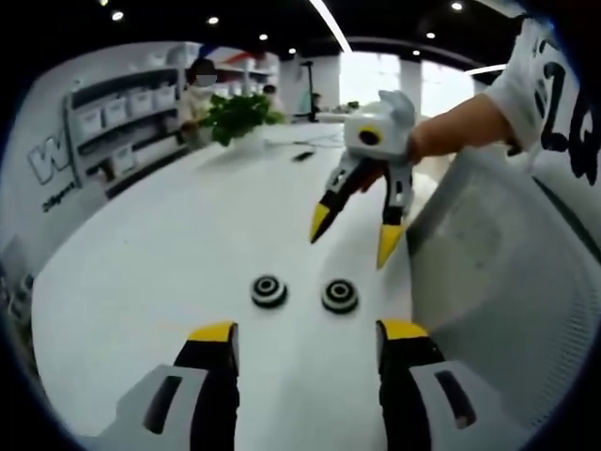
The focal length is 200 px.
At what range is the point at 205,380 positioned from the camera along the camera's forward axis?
0.051 meters

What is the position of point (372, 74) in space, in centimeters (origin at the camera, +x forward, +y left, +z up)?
(349.1, -161.5, 373.5)

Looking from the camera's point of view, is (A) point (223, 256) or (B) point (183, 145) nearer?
(A) point (223, 256)

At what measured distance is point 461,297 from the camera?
6.84 inches

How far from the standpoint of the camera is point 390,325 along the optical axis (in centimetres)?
9.2

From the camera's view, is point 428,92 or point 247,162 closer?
point 247,162

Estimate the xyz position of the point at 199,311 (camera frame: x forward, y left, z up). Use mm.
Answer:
(216, 135, -104)

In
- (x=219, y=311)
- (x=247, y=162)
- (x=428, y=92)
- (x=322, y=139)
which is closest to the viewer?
(x=219, y=311)

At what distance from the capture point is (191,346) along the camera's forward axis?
0.072m

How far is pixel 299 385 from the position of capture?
0.147 m

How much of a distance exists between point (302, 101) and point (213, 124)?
1582mm

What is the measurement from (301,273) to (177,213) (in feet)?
1.228

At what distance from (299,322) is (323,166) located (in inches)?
20.46

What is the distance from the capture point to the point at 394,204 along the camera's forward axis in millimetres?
214

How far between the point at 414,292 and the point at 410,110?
252 millimetres

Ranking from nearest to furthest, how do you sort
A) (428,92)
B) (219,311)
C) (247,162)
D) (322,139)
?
(219,311)
(247,162)
(322,139)
(428,92)

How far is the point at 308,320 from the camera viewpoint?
208 mm

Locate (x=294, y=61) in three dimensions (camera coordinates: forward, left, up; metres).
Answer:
(3.549, 0.253, 4.107)

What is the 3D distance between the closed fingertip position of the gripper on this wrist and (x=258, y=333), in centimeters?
11.1

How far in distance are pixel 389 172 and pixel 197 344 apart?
254mm

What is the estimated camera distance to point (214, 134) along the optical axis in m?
0.715

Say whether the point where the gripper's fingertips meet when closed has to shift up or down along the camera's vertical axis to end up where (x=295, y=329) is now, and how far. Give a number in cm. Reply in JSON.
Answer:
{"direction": "down", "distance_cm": 4.9}

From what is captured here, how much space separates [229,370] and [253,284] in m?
0.168

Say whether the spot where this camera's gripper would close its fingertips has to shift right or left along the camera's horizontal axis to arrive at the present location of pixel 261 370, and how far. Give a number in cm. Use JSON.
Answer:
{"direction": "left", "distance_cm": 4.7}

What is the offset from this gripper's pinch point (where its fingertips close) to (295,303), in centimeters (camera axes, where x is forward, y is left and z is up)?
(11.2, 1.5, -2.9)

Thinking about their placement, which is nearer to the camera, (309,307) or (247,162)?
(309,307)

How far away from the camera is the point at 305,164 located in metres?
0.642
